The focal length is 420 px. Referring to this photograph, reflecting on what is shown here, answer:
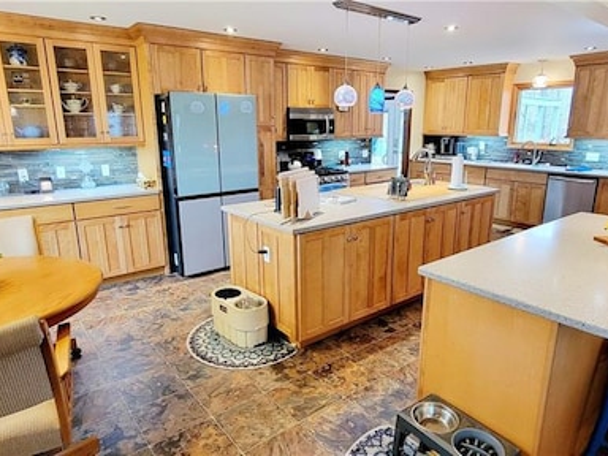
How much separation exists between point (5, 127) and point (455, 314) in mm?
3833

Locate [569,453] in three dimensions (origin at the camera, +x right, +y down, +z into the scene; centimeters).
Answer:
(111, 95, 174)

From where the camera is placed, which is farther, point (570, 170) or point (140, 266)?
point (570, 170)

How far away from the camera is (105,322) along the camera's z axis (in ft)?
10.7

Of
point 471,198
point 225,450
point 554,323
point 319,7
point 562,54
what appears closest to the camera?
point 554,323

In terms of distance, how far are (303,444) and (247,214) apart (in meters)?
1.49

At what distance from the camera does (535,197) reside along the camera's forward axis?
5473 millimetres

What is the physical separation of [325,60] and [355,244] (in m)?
3.26

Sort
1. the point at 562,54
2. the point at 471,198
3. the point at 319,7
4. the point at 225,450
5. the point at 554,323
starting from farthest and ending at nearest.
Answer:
the point at 562,54 → the point at 471,198 → the point at 319,7 → the point at 225,450 → the point at 554,323

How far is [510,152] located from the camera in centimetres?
618

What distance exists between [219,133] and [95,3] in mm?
1369

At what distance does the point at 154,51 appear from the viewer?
379 cm

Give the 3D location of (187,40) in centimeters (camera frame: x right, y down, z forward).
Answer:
(-107, -173, 391)

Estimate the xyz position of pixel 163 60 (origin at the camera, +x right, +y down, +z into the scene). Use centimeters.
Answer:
(-126, -151, 385)

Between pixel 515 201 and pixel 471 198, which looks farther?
pixel 515 201

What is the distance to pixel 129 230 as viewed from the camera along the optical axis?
395 cm

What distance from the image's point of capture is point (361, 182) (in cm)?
575

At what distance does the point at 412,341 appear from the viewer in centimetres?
293

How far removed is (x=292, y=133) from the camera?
16.5ft

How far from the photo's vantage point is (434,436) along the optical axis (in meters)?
1.53

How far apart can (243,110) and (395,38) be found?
1.71m

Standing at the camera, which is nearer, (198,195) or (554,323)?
(554,323)

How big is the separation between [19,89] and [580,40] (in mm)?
5237
